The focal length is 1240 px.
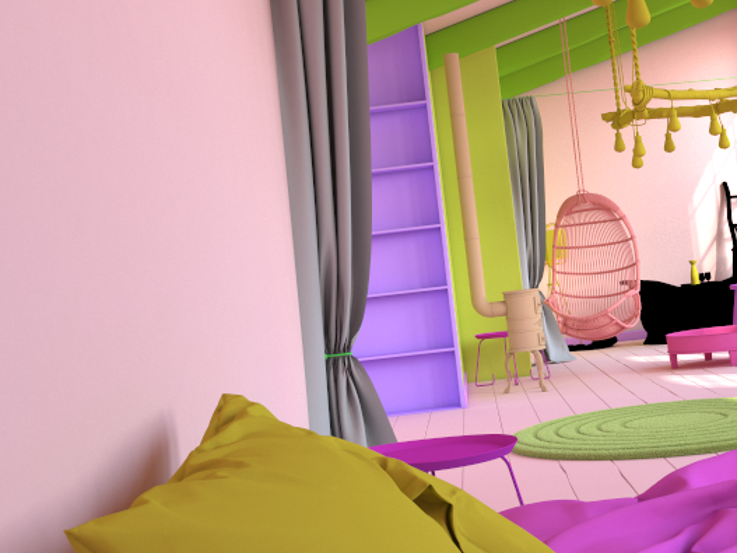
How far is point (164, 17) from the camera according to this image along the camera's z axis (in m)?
2.98

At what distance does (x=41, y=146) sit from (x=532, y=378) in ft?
30.6

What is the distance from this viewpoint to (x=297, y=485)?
1850 mm

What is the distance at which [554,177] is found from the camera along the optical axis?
14692mm

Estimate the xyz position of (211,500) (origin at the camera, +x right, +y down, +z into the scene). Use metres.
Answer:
(-0.21, 0.30, 1.70)

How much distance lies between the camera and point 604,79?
14.6 m

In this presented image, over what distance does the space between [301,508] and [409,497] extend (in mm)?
553

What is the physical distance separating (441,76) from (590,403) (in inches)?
160

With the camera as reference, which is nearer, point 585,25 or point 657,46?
point 585,25

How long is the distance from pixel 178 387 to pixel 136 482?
0.42 meters

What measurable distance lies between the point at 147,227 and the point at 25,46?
2.23ft

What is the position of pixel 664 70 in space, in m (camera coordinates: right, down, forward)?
(3.53, -2.45, 14.59)

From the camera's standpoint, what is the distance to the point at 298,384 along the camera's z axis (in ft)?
14.7

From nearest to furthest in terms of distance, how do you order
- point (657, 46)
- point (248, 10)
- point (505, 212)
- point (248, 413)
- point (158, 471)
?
point (248, 413), point (158, 471), point (248, 10), point (505, 212), point (657, 46)

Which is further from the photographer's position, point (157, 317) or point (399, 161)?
point (399, 161)

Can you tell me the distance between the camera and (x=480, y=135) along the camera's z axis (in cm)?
1152

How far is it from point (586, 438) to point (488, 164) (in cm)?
523

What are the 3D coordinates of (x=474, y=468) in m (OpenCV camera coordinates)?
(0.56, 1.00, 6.45)

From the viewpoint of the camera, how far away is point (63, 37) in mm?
2172

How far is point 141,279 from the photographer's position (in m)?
2.50

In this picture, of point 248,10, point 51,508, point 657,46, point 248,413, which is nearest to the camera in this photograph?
point 51,508

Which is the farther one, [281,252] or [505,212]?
[505,212]

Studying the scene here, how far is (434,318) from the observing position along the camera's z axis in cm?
960
